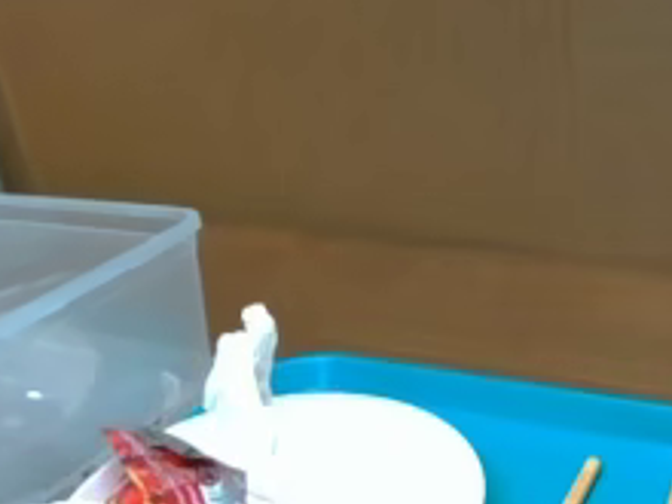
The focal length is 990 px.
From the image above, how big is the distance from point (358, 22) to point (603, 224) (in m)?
0.224

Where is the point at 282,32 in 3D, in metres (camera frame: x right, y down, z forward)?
(-0.039, -0.164, 0.761)

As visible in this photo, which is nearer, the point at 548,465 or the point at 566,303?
the point at 548,465

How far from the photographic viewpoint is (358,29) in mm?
717

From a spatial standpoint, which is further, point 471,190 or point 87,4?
point 87,4

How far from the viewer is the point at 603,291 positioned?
0.625 m

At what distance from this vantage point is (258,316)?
0.433m

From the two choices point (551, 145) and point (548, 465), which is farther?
point (551, 145)

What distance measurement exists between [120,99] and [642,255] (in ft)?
1.597

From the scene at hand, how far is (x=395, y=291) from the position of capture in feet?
2.220

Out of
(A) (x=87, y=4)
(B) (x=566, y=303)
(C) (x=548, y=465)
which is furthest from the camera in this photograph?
(A) (x=87, y=4)

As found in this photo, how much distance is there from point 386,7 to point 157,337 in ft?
1.002

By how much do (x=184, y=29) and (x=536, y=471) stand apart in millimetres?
515

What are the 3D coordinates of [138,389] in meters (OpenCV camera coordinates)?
(-0.101, 0.072, 0.515)

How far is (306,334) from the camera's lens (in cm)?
63.3

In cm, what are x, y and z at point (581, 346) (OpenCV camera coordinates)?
(14.1, 5.5, 55.8)

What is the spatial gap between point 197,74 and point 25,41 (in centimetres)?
21.7

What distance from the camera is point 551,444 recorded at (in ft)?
1.512

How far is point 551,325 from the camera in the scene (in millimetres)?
590

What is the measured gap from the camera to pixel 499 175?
694 millimetres

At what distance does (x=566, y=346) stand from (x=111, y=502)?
0.922 feet

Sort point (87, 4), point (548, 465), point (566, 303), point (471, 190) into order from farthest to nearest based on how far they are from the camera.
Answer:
point (87, 4), point (471, 190), point (566, 303), point (548, 465)

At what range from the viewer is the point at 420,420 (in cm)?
45.9
